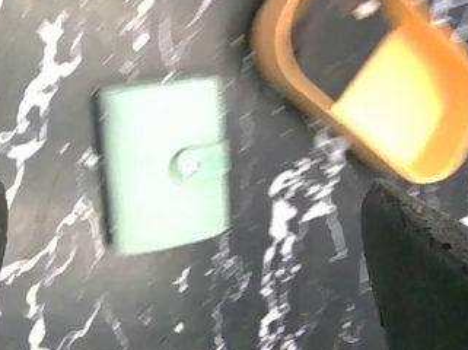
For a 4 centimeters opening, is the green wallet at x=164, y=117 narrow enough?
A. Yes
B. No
B

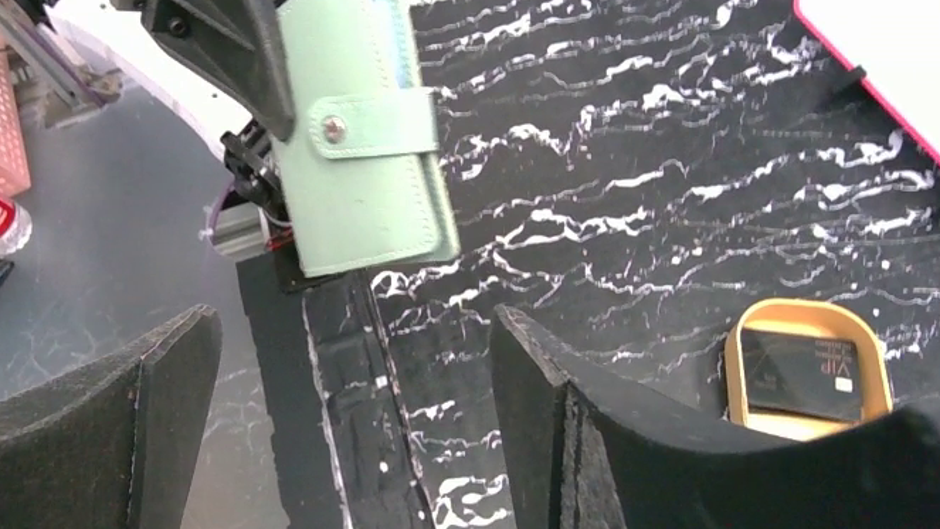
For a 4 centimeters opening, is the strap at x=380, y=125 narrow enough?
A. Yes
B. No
A

